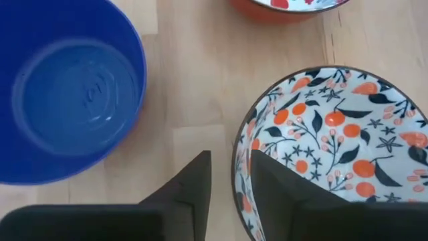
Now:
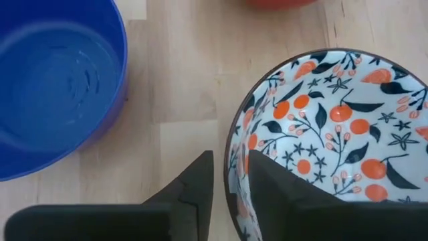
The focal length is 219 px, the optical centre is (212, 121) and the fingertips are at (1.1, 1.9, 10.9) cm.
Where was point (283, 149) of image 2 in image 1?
[283, 151]
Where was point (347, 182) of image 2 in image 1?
[340, 180]
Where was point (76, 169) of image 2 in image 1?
[100, 169]
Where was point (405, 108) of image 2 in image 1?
[390, 116]
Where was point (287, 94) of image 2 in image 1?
[286, 103]
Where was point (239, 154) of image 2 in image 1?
[244, 158]
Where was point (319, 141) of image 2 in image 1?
[315, 143]
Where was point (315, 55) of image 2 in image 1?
[309, 71]
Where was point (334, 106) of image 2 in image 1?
[328, 112]
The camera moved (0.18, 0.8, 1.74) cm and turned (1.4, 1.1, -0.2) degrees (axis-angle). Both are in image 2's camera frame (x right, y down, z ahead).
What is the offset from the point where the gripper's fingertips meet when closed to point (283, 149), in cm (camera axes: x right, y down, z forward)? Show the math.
Same point in image 1: (283, 151)
Lens distortion: small
Corrected for the turn = (283, 151) rotated by (-1.4, -1.1, 0.2) degrees = (279, 157)
Shift in y = 157 - 149 = 8 px, too small to triangulate
Estimated depth ≈ 13.6 cm
Right of the camera = (x - centre x) × depth / focal length = (283 - 212) × 13.6 / 219 = 4.4 cm
Down from the camera = (y - centre y) × depth / focal length = (149 - 121) × 13.6 / 219 = 1.7 cm
From the fingertips = (right, down, depth) - fingertips = (4.4, 1.7, 13.6) - (1.1, 1.9, 10.9) = (3.3, -0.2, 2.7) cm
Between the fingers? no
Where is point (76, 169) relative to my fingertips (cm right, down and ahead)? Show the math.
Same point in image 1: (100, 169)
Lens distortion: small
Corrected for the turn = (100, 169) rotated by (-1.4, -1.1, 0.2) degrees = (94, 175)
Shift in x = 94 - 76 = 18 px
Pixels from centre = 94 - 212 = -118 px
Depth = (focal length × move right - pixels from centre × move ahead) / shift = (219 × 0.18 - (-118) × 1.74) / 18 = (39.42 - (-205.32)) / 18 = 244.74 / 18 = 13.6 cm
Right of the camera ≈ -8.6 cm
Down from the camera ≈ 3.0 cm
From the fingertips = (right, down, depth) - fingertips = (-8.6, 3.0, 13.6) - (1.1, 1.9, 10.9) = (-9.7, 1.1, 2.7) cm
Between the fingers? no
